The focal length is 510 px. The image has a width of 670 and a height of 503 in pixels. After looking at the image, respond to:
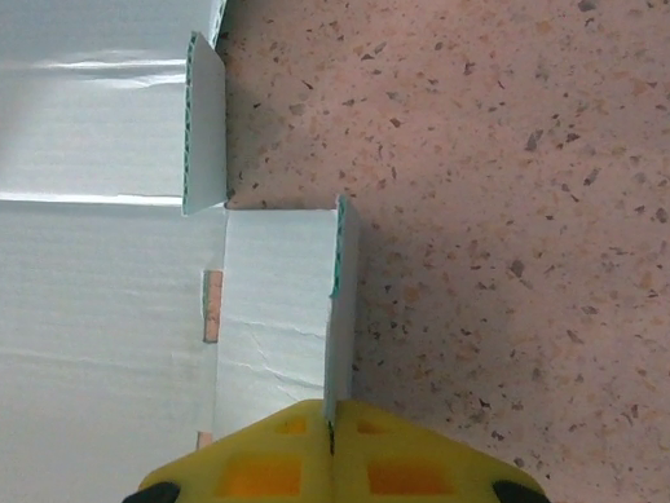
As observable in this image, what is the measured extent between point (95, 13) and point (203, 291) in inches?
3.72

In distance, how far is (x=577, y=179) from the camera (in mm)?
124

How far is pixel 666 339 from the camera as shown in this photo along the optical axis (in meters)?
0.119

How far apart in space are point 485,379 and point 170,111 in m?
0.115

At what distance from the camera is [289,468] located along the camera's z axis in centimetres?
7.2

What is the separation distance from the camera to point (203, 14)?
0.146 metres

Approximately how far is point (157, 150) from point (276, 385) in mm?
76

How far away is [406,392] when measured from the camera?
0.429 feet

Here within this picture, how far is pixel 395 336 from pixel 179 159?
0.079 meters

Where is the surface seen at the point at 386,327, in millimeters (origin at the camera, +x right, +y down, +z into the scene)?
(13, 20, 133)

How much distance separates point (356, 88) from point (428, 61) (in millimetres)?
20

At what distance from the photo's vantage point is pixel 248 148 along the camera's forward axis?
0.142 m

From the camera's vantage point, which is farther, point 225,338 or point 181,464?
point 225,338

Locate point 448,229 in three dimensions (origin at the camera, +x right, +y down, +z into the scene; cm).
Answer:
(2.9, -0.6, 13.0)

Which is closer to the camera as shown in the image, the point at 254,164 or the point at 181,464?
the point at 181,464

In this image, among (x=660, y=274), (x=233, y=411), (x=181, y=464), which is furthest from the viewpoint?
(x=233, y=411)

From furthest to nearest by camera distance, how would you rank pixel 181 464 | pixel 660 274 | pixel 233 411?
pixel 233 411
pixel 660 274
pixel 181 464

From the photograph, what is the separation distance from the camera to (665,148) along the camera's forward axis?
0.395 ft

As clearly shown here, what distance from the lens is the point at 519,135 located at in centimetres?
12.7

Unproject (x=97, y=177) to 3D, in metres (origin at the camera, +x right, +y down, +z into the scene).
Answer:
(-0.072, -0.022, 0.152)

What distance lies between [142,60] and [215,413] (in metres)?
0.106

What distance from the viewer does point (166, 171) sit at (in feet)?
0.483
